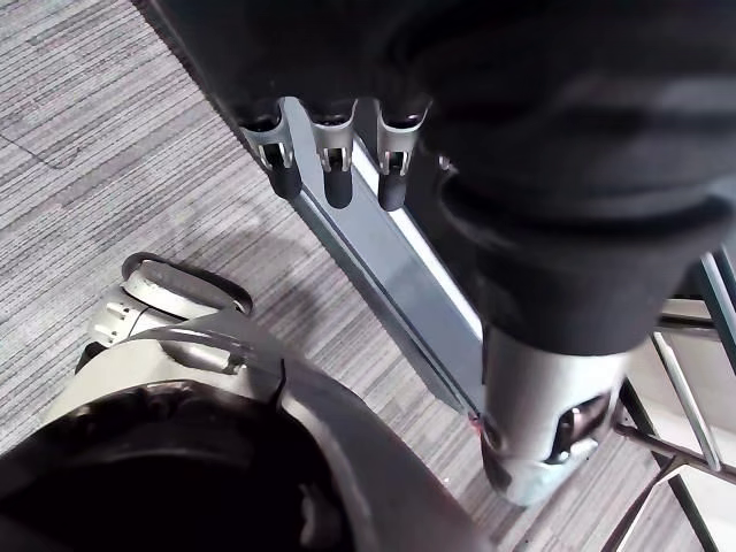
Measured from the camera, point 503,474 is 106 millimetres away.
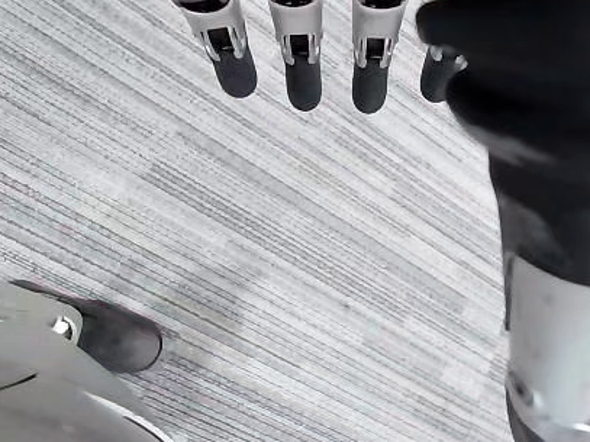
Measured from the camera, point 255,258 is 610 millimetres away.
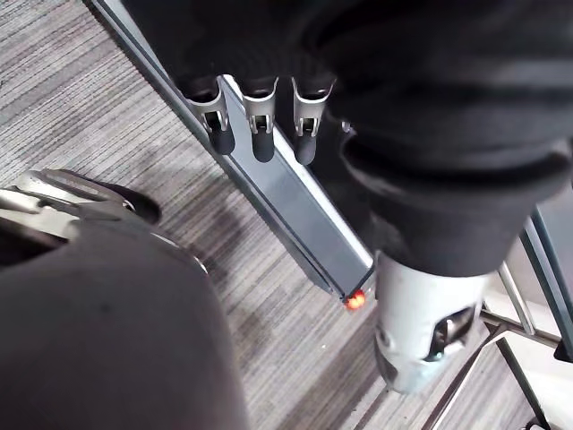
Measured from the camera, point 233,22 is 70 millimetres away.
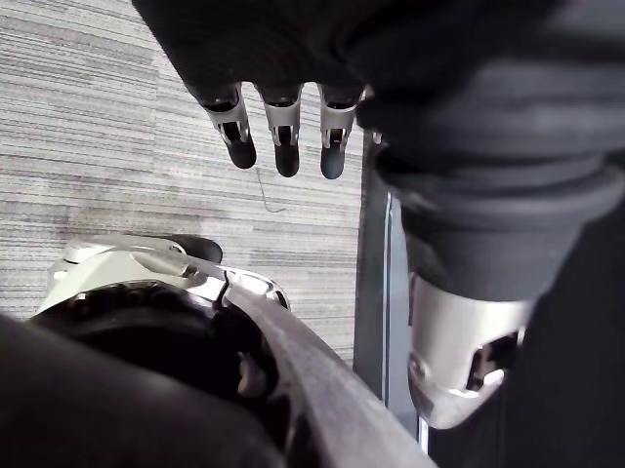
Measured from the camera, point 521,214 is 59 millimetres away.
